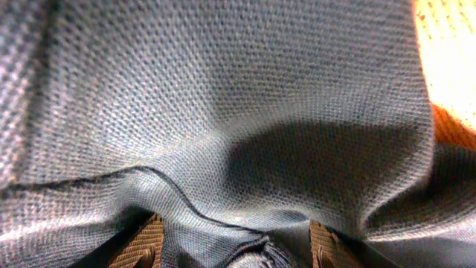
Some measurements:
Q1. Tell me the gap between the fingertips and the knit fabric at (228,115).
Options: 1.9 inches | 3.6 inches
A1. 1.9 inches

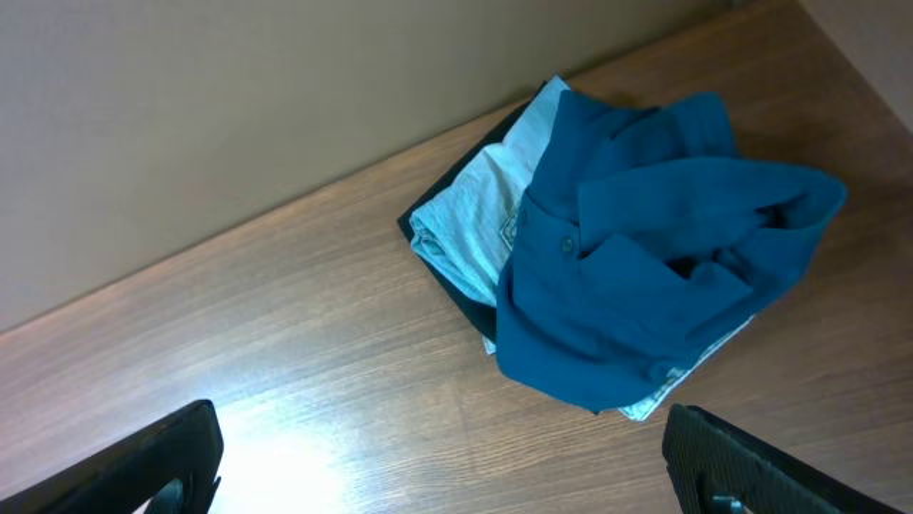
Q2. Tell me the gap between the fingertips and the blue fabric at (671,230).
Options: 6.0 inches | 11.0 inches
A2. 11.0 inches

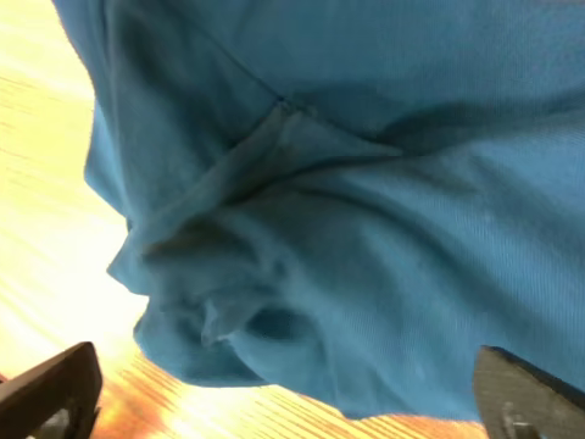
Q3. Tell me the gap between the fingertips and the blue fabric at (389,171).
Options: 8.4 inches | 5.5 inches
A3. 5.5 inches

